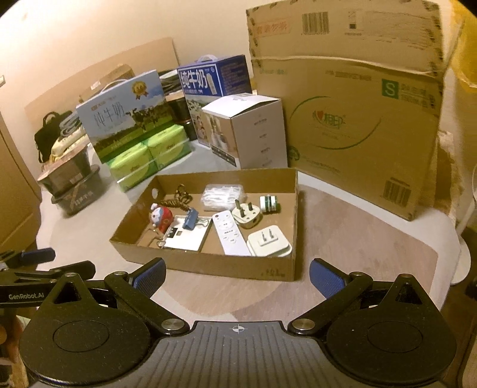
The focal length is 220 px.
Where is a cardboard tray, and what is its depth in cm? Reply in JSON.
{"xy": [261, 268], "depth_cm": 31.3}
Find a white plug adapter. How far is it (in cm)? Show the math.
Location: (269, 241)
Edges: (250, 251), (286, 237)
Apparent size = √((286 - 250)² + (251 - 237)²) = 39 px
Actual size ≈ 6.1 cm
Depth = focal length × actual size / apparent size = 220 × 6.1 / 39 = 34.4 cm
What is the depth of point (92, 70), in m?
1.160
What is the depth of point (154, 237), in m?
0.448
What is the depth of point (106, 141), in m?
0.565
